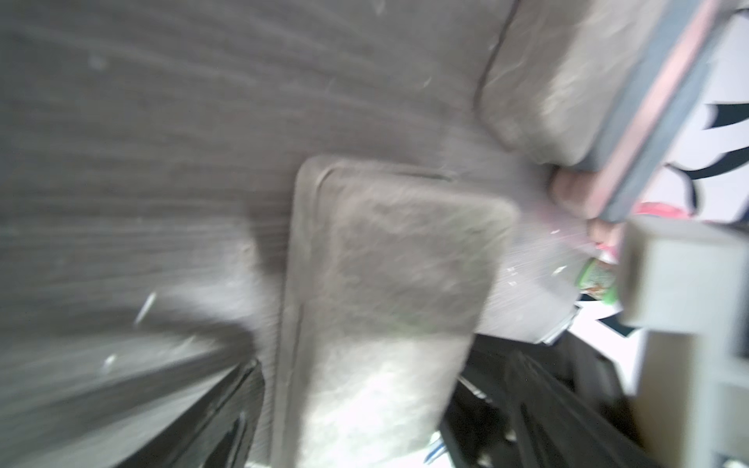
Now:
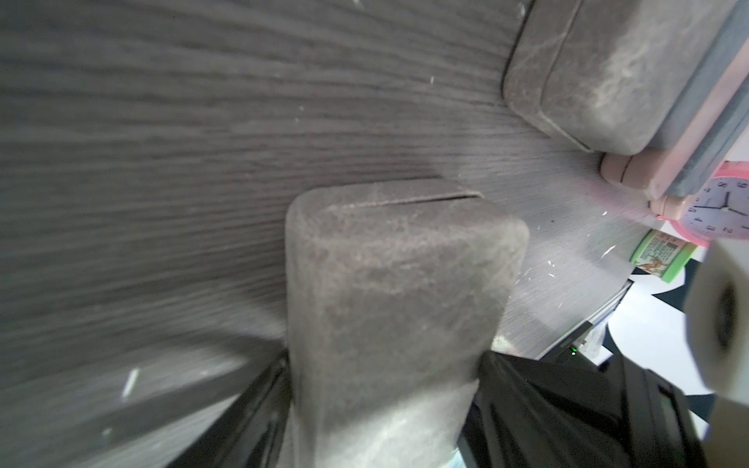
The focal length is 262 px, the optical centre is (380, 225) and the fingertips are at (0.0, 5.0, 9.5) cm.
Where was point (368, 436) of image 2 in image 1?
[358, 380]
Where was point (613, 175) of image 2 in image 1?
[559, 193]
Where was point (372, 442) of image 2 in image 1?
[360, 388]
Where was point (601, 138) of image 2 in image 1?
[547, 145]
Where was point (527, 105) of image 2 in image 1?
[495, 114]
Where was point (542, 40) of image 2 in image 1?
[506, 66]
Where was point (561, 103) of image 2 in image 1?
[519, 110]
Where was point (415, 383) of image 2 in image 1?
[405, 334]
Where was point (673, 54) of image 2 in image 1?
[594, 88]
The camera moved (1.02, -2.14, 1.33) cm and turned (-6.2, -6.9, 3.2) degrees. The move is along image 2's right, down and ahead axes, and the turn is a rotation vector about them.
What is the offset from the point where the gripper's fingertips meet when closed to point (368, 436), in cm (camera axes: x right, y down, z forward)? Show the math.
Match in image 1: (358, 380)
Lens distortion: small
With the camera's turn undone = (358, 380) rotated by (6.2, 6.9, -3.2) degrees = (397, 344)
Parallax in y = 344 - 436 = -92 px
Pixels from centre = 344 - 225 = 119 px
Depth = (focal length × move down - pixels from centre × move ahead) / parallax = (262 × (-2.14) - 119 × 1.33) / (-92) = (-560.68 - 158.27) / (-92) = -718.95 / (-92) = 7.8 cm
Right of the camera ≈ -0.3 cm
Down from the camera ≈ 5.9 cm
From the fingertips = (right, down, depth) - fingertips = (-0.3, 5.9, 7.8) - (0.0, 5.0, 9.5) = (-0.3, 0.9, -1.7) cm
If I closed now, would that point be between the fingertips? yes
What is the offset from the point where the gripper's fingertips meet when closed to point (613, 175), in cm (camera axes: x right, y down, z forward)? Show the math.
Match in image 1: (559, 193)
Lens distortion: small
With the camera's turn undone = (559, 193) rotated by (6.2, 6.9, -3.2) degrees = (611, 147)
Parallax in y = 147 - 175 = -28 px
Pixels from centre = 147 - 225 = -78 px
Depth = (focal length × move down - pixels from centre × move ahead) / parallax = (262 × (-2.14) - (-78) × 1.33) / (-28) = (-560.68 - (-103.74)) / (-28) = -456.94 / (-28) = 16.3 cm
Right of the camera ≈ 14.5 cm
Down from the camera ≈ -2.9 cm
From the fingertips = (right, down, depth) - fingertips = (14.5, -2.9, 16.3) - (0.0, 5.0, 9.5) = (14.5, -7.9, 6.8) cm
If I closed now, would that point be between the fingertips? no
